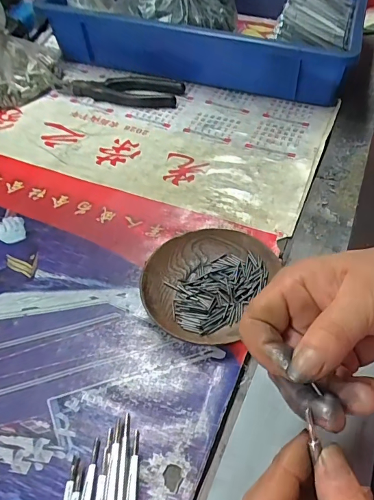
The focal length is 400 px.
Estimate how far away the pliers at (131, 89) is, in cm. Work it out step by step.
Edges: (62, 86), (185, 94)
Actual span across the view ≈ 16.4 cm
Span in pixels = sqrt((185 - 62)^2 + (94 - 86)^2) = 123 px
Depth = focal length * actual span / span in pixels = 400 * 16.4 / 123 = 53.3 cm
